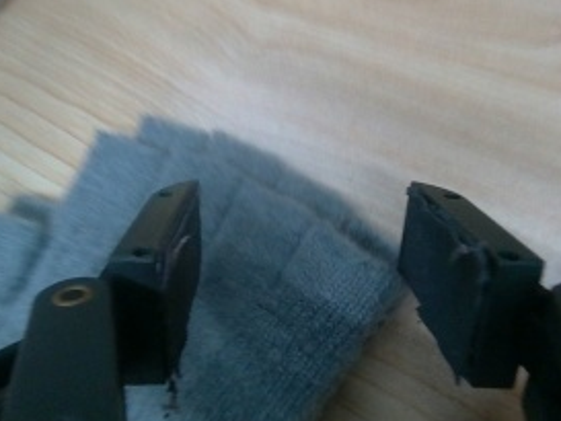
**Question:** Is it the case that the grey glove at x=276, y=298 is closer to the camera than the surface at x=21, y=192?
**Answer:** Yes

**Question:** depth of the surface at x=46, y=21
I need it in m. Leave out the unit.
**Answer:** 0.165

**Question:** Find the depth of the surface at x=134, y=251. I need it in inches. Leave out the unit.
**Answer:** 2.8

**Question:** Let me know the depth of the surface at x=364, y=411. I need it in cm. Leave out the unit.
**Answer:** 11.6

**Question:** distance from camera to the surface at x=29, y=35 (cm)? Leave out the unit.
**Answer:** 16.4

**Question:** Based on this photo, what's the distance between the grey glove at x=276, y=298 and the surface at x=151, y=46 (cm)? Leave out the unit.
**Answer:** 11.0

